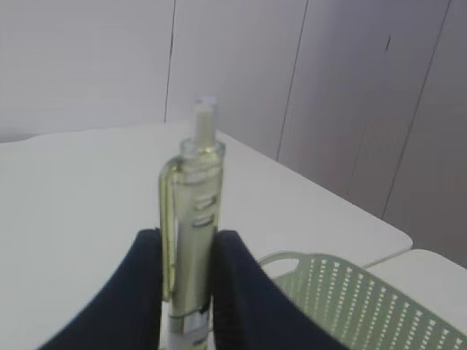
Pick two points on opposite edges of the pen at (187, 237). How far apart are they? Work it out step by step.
True size ≈ 1.3 cm
Endpoints: (161, 235), (212, 240)
Size in pixels = sqrt((212 - 161)^2 + (240 - 235)^2) = 51 px
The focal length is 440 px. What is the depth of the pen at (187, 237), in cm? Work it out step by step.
Distance from the camera = focal length * true size / size in pixels = 440 * 1.3 / 51 = 11.2 cm
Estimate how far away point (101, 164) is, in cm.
79.3
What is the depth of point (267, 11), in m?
1.064
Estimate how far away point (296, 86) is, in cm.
121.2
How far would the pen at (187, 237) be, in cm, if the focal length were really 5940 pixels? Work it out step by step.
Distance from the camera = focal length * true size / size in pixels = 5940 * 1.3 / 51 = 151.4 cm
